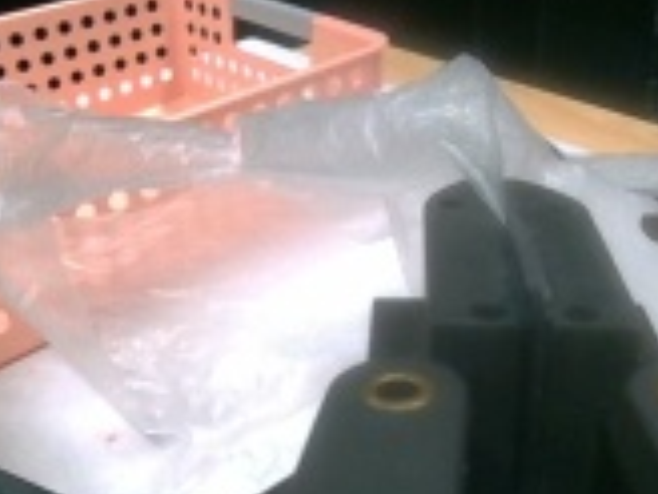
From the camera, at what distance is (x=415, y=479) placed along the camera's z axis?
0.061m

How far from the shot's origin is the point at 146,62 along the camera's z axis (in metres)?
0.587

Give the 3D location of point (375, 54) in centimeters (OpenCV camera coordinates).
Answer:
(2.4, -9.6, 43.5)

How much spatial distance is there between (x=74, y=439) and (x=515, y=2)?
134.6cm

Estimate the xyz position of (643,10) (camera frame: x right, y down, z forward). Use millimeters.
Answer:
(607, -456, 1613)

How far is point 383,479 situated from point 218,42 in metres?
0.528

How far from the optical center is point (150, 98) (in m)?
0.596

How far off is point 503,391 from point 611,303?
0.013m

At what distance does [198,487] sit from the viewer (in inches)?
11.95

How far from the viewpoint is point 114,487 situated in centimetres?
30.9

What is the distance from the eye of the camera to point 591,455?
79 millimetres

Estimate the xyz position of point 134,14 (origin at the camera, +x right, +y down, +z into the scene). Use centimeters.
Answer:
(-12.3, -14.9, 57.3)

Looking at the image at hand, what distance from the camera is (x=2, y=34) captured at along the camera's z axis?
523 millimetres

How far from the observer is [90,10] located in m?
0.553

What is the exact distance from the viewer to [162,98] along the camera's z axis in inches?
23.66

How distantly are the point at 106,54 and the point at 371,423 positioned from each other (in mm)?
536
